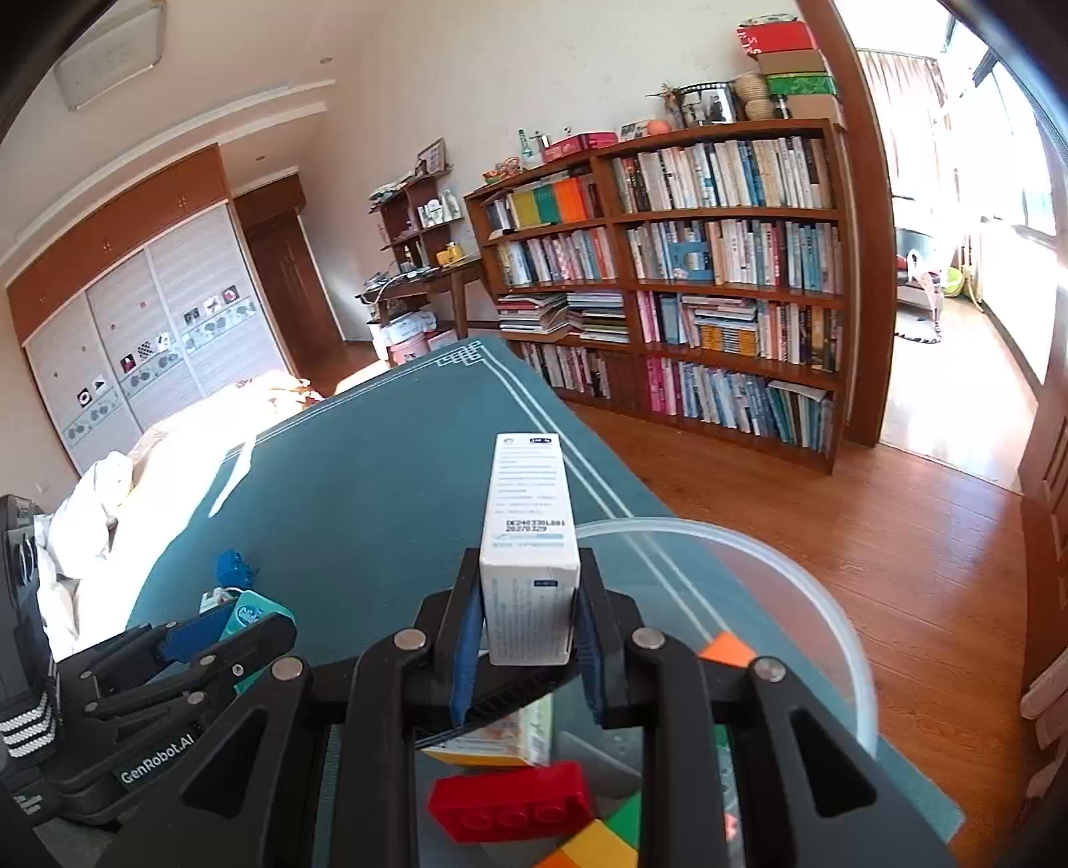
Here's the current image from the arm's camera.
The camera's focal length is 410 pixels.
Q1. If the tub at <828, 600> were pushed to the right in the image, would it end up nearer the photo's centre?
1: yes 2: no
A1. 2

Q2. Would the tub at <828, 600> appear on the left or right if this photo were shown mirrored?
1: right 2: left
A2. 2

